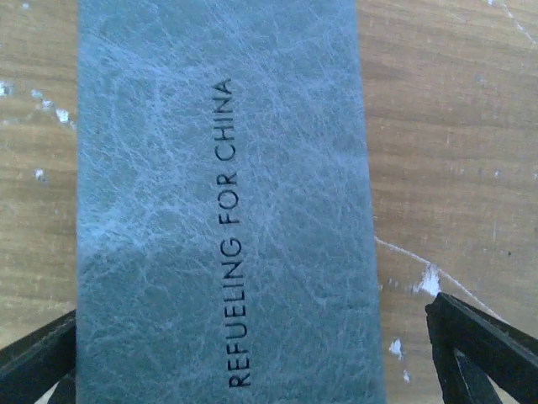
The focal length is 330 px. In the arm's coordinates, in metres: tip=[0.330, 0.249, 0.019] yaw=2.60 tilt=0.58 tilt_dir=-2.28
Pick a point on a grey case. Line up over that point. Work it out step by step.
Grey case: pixel (227, 275)
Going straight down, the gripper lands at: (271, 316)
Gap right in the picture ≈ -0.012 m
Gap up in the picture ≈ 0.015 m
Picture right, in the arm's axes = (cos(yaw), sin(yaw)) = (cos(2.60), sin(2.60)) = (-0.857, 0.516)
Picture up, in the arm's axes = (-sin(yaw), cos(yaw)) = (-0.516, -0.857)
Move = gap right × picture right + gap up × picture up = -0.012 × (-0.857, 0.516) + 0.015 × (-0.516, -0.857) = (0.003, -0.019) m
Target = tip + move = (0.330, 0.249) + (0.003, -0.019) = (0.333, 0.230) m
Distance to move = √(0.003² + (-0.019)²) = 0.019 m
Lined up already (within 0.02 m)? 0.019 < 0.02, so yes
